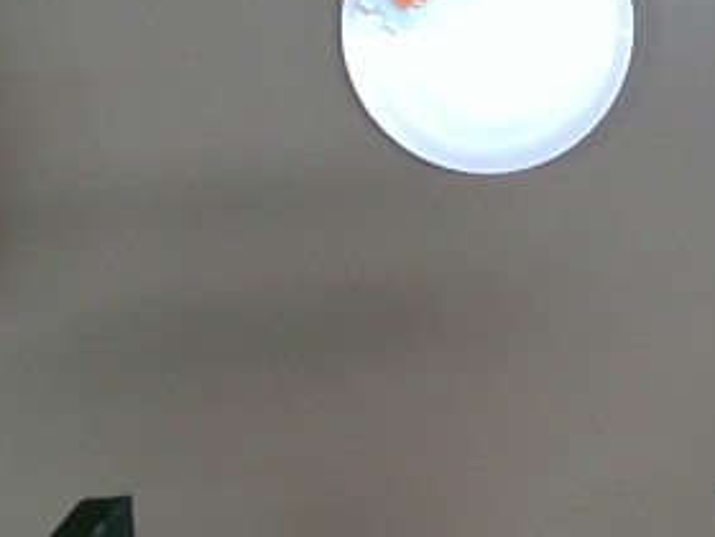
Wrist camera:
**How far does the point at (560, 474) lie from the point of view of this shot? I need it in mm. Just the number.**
686

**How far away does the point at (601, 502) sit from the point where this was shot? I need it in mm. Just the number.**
687

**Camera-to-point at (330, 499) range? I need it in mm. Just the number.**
713

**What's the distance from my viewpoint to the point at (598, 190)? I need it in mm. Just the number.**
636

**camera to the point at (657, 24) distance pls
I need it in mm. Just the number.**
605

